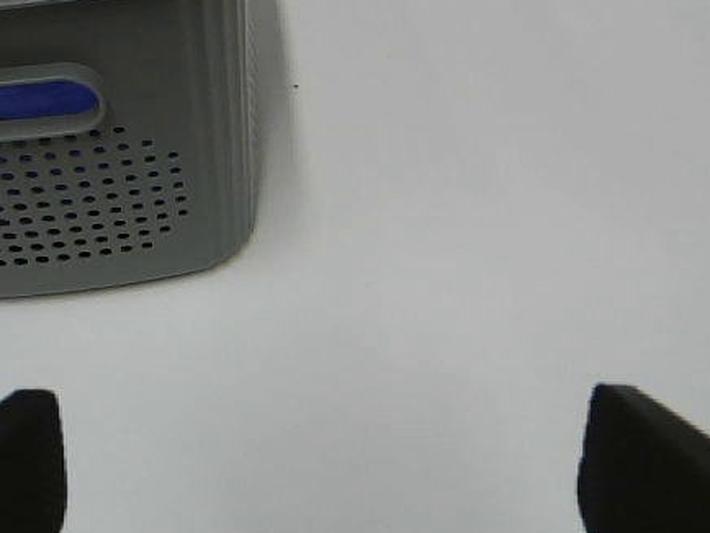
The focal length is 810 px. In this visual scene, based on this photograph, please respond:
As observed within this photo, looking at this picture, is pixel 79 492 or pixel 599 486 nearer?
pixel 599 486

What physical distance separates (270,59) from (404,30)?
10.3 cm

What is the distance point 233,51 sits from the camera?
1.121 feet

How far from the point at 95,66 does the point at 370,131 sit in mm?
239

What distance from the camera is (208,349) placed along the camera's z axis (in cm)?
41.7

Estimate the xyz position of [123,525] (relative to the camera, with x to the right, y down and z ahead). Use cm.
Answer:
(-10.2, 11.4, 36.0)

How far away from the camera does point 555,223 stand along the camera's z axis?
0.480 metres

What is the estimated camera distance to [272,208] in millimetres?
479

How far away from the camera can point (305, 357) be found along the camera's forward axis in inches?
16.39

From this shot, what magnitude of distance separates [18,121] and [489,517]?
0.872ft

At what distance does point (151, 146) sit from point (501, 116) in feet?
0.870

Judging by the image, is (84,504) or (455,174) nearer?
(84,504)

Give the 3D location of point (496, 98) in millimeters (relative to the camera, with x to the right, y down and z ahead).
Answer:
(96, -114, 547)

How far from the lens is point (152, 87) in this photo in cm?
32.9

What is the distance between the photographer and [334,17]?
598 mm

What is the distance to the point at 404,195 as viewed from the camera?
49.0 centimetres
